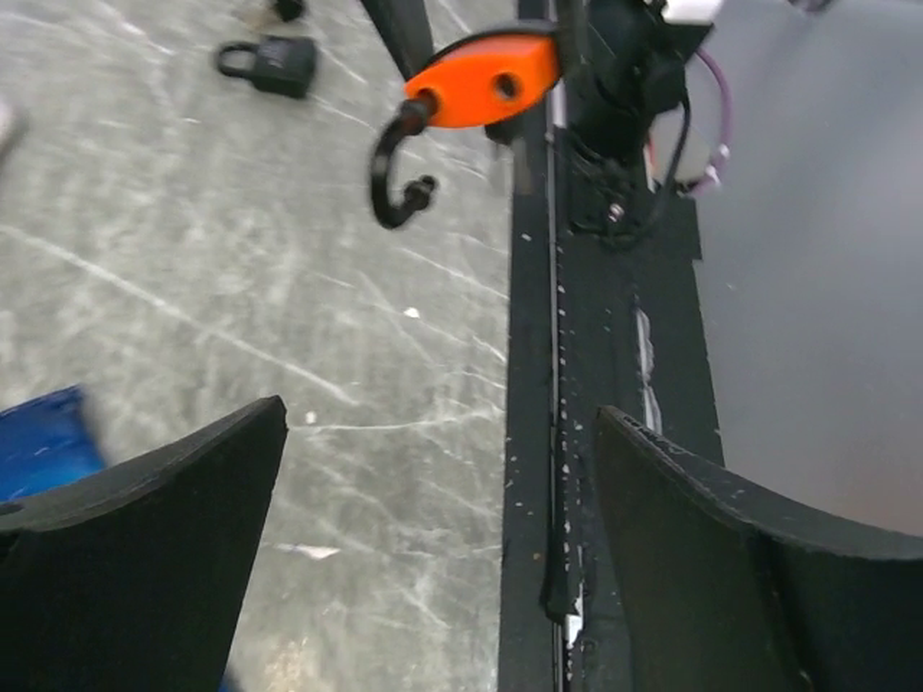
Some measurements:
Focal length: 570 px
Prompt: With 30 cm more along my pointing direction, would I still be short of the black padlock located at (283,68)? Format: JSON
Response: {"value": true}

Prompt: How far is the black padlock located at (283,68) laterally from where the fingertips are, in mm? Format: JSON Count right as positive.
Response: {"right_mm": -151}

